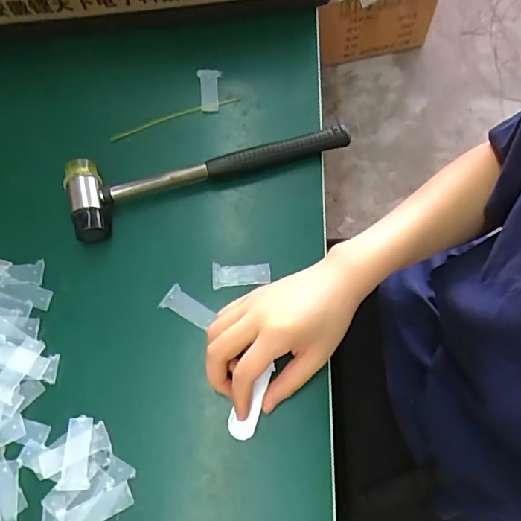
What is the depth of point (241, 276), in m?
0.385
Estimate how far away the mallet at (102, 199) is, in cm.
41.7
